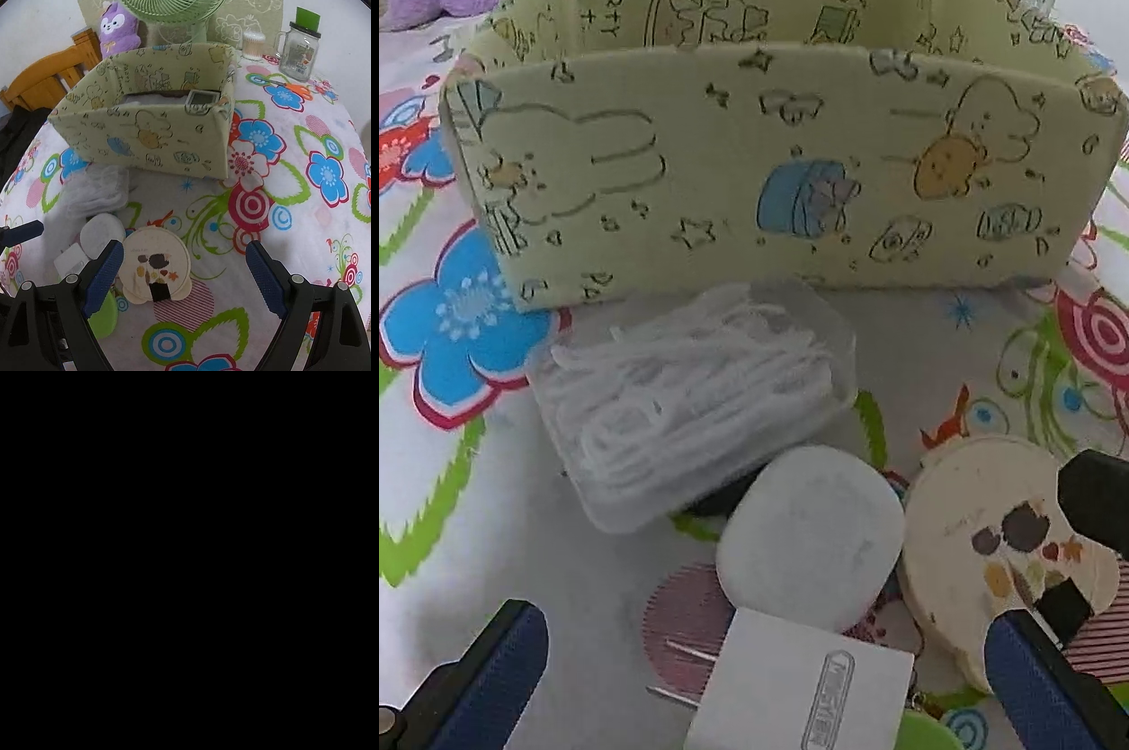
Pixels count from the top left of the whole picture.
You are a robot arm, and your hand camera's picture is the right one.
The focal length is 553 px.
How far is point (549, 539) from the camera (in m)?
0.155
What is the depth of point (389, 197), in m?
0.207
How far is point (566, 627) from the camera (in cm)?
14.6
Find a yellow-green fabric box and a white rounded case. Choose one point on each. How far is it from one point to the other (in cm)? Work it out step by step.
Yellow-green fabric box: at (785, 184), depth ≈ 14.2 cm
White rounded case: at (812, 543), depth ≈ 14.2 cm
Gap across the image ≈ 9.9 cm
Depth gap = 14.2 − 14.2 = 0.0 cm
Total distance = √(gap across the image² + depth gap²) = √(9.9² + 0.0²) = 9.9 cm
